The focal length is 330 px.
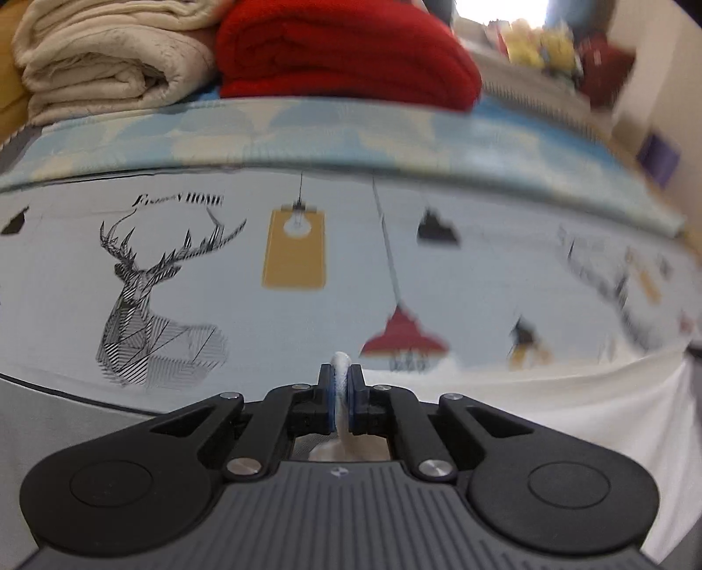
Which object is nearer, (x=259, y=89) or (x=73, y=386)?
(x=73, y=386)

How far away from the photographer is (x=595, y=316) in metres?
0.333

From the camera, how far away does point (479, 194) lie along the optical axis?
0.455m

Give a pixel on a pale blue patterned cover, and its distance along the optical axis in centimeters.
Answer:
[351,127], 51.0 centimeters

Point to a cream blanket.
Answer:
(101,61)

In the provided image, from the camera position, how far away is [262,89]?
0.552 metres

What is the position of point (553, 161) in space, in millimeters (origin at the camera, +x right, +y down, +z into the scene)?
(497, -315, 606)

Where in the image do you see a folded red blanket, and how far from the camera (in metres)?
(346, 52), 0.501 metres

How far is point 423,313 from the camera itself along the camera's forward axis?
302 millimetres

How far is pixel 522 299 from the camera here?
332 millimetres

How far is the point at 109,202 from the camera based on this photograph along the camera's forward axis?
0.340m

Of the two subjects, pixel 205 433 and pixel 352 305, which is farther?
pixel 352 305

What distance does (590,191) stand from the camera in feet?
1.801

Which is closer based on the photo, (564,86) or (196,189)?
(196,189)

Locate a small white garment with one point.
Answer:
[570, 412]

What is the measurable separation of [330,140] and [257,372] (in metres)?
0.378

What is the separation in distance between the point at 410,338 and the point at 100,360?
27.6cm

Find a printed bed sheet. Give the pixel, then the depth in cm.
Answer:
(219, 272), 29.7 cm

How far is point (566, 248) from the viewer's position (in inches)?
16.15

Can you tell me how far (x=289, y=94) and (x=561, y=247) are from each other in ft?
1.887

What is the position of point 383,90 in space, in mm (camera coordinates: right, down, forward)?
(85, -426, 580)

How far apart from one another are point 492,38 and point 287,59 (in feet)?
4.661
